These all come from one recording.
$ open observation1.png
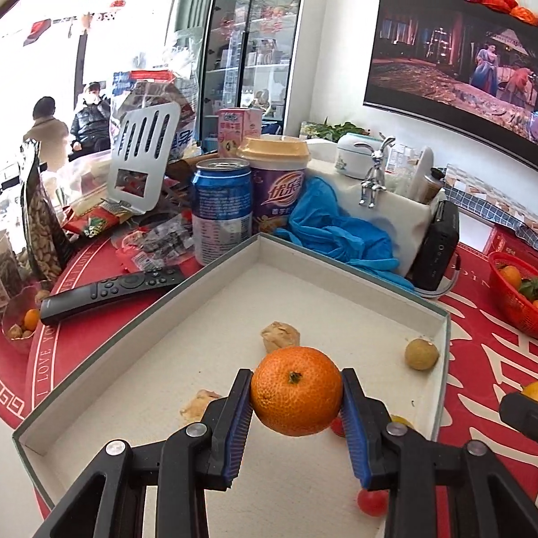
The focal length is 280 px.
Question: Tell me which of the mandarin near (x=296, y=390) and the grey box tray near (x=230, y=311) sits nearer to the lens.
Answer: the mandarin

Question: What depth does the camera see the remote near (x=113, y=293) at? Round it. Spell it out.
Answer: twenty-two centimetres

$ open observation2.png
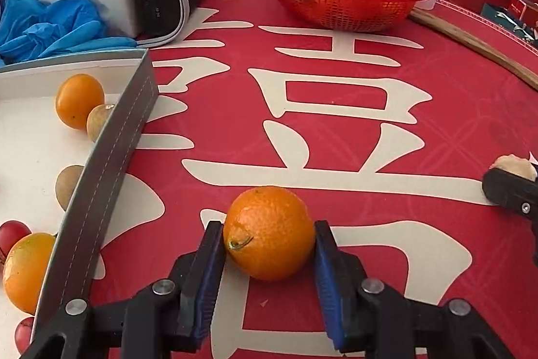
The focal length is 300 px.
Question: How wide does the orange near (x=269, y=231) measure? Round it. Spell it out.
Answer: three centimetres

